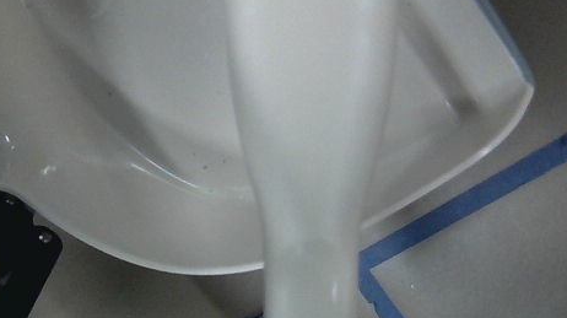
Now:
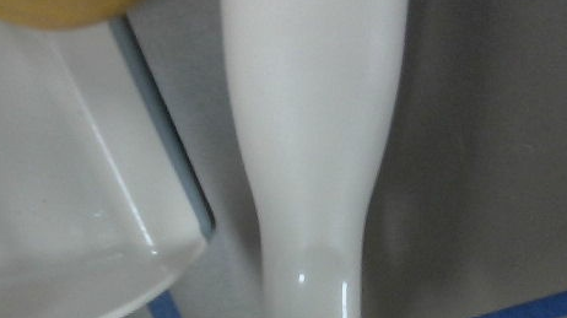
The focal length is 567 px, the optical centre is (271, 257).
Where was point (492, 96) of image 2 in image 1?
out of view
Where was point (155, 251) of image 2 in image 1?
out of view
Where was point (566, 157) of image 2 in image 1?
out of view
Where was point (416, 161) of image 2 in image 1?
out of view
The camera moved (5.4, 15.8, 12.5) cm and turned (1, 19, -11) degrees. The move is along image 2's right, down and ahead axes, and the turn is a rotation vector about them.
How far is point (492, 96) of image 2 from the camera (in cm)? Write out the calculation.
In image 1: out of view, so can't triangulate
Estimated depth ≈ 17.0 cm
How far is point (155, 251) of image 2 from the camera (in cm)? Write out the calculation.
In image 1: out of view, so can't triangulate
Estimated depth ≈ 19.2 cm
